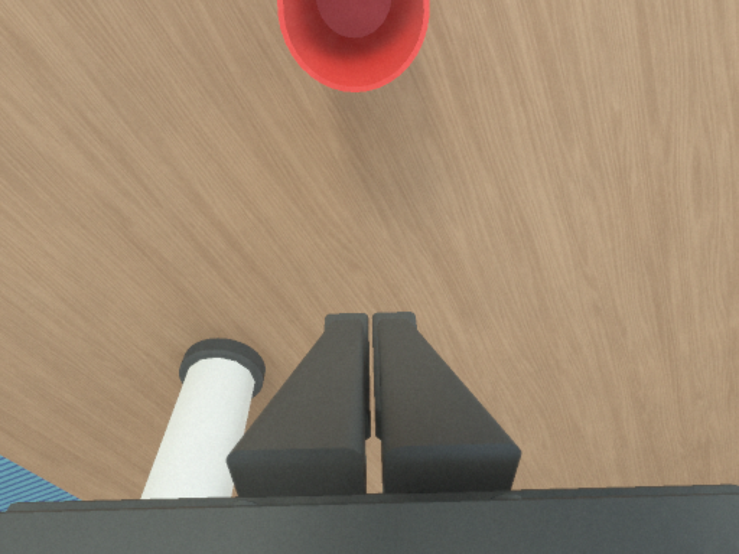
**Question:** How far does the arm still need to advance before the fingertips are even with pixel (172, 195)? A rough figure will do.
**Answer:** 28 centimeters

**Question:** How big is the sideways gap from the hand to pixel (300, 152), and which way? A rough figure will do.
**Answer:** 5 centimeters to the left

**Question:** By how much should the gripper move forward to bring its tips level with the cup at (354, 39)? A rough figure will do.
**Answer:** 27 centimeters

**Question:** Work out how far the gripper fingertips are from pixel (54, 111). A rough figure will do.
**Answer:** 36 centimeters

